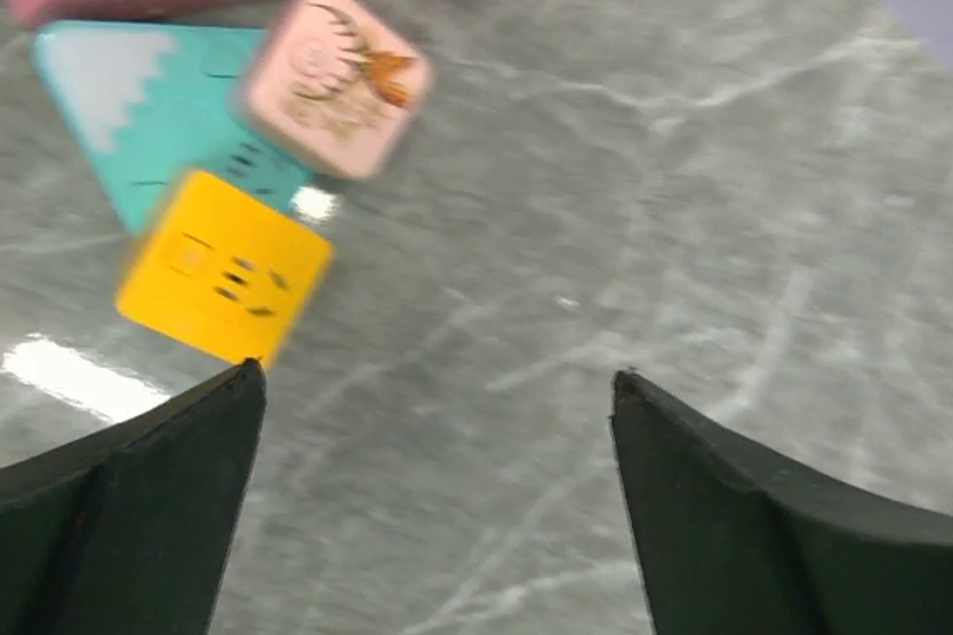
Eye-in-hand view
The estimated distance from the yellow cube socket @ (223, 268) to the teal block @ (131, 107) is 9 cm.
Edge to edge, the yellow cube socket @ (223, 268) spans 6 cm.
